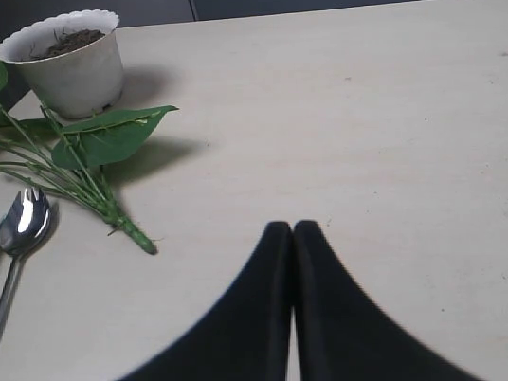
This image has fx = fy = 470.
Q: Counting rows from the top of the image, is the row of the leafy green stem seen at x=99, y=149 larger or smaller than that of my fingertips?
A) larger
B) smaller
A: B) smaller
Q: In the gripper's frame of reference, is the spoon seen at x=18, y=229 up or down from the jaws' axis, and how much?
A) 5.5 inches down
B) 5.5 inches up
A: A) 5.5 inches down
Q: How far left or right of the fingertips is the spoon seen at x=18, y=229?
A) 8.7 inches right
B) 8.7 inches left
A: B) 8.7 inches left
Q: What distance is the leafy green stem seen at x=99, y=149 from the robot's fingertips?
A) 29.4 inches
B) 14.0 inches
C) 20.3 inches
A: B) 14.0 inches
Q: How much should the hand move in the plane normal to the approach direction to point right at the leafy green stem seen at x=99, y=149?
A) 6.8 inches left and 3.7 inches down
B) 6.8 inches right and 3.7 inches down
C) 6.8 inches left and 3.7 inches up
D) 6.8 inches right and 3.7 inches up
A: A) 6.8 inches left and 3.7 inches down
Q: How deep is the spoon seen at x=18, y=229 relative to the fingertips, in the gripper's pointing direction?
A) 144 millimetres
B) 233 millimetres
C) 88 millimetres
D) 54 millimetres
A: B) 233 millimetres
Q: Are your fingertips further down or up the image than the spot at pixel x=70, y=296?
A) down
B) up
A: B) up
